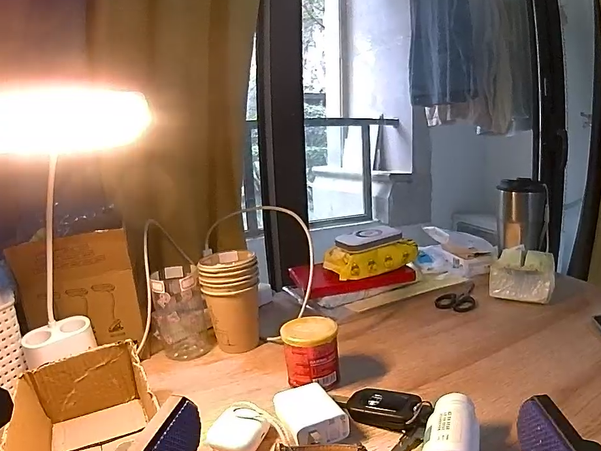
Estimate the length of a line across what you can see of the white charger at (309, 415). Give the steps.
Actual size ≈ 5.0 cm
Edge pixels: (282, 423), (340, 407)
Size in the image = √((340 - 282)² + (423 - 407)²) = 60 px
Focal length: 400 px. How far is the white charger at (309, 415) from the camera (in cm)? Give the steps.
Distance from the camera = focal length · actual size / size in the image = 400 · 5.0 / 60 = 33.3 cm
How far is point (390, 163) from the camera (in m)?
2.47
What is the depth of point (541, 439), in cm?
9.4
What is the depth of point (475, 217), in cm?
260.0
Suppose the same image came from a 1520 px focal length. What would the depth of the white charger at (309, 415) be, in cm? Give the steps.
Distance from the camera = focal length · actual size / size in the image = 1520 · 5.0 / 60 = 126.7 cm
